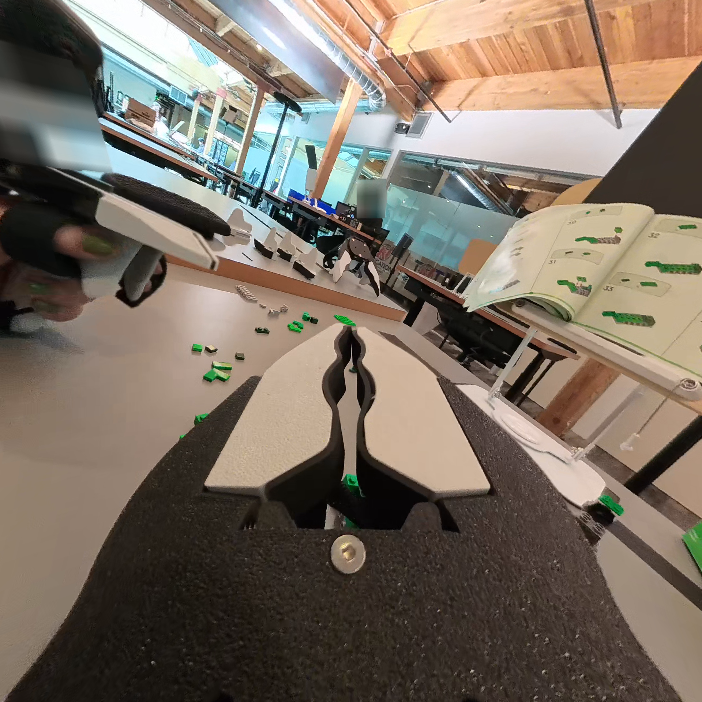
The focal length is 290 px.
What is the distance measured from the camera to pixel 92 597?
0.05 m

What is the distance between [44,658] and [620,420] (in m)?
4.00

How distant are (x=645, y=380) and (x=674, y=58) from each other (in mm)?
4588

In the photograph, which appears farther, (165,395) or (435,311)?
(435,311)

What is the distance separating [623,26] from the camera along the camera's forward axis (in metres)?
2.71

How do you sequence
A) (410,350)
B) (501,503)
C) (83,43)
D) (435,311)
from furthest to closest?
(435,311) > (410,350) > (83,43) > (501,503)

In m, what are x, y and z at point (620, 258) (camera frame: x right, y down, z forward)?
(0.347, -0.120, 0.378)

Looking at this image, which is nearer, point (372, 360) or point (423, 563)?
point (423, 563)

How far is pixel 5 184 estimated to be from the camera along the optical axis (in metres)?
0.15

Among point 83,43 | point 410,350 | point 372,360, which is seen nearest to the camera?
point 372,360

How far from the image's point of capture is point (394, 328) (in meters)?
0.69

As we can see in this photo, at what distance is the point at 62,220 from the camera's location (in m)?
0.15

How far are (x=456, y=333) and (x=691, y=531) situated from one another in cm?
203.5

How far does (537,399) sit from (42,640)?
410.6 cm

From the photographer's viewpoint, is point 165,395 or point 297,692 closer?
point 297,692

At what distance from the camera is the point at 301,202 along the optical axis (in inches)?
136.03

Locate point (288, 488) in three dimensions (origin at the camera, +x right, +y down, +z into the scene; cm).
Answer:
(-1.4, 3.0, 6.5)

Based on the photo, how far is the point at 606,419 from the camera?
285.6cm

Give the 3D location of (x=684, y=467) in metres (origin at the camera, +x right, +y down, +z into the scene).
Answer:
(2.926, 1.014, 2.585)

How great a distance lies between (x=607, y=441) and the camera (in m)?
2.98

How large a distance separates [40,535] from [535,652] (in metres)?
0.17

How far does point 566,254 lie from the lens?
37.5 cm

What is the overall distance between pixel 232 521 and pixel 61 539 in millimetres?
122
